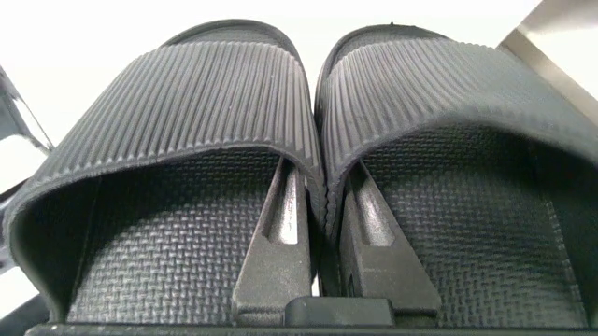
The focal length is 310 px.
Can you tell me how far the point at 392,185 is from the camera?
10.5 cm

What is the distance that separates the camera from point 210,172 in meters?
0.101

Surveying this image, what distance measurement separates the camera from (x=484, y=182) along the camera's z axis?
0.113 metres

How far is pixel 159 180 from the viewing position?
9.8 cm

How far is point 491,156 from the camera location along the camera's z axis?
11.7cm

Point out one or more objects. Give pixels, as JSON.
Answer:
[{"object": "black slippers", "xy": [216, 103]}]

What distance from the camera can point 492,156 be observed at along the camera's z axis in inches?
4.61

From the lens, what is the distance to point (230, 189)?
0.326 feet
